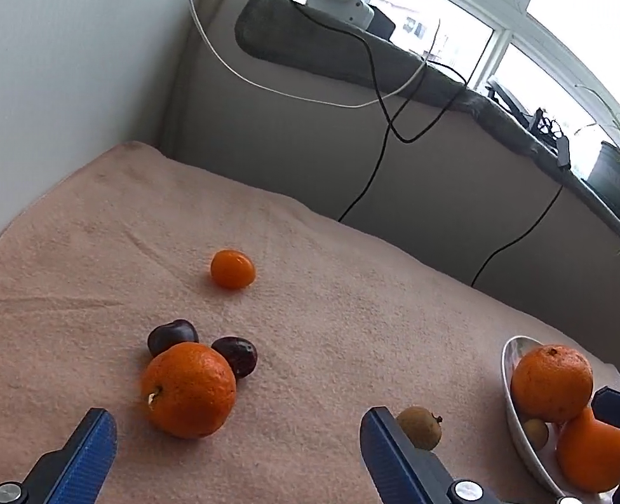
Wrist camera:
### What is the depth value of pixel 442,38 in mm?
1122 millimeters

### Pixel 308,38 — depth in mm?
422 millimeters

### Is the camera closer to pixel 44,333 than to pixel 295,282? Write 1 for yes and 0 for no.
1

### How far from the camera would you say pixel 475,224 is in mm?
535 millimeters

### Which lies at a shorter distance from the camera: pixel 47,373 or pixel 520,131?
pixel 47,373

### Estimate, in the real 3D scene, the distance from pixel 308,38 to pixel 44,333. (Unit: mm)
420 millimeters

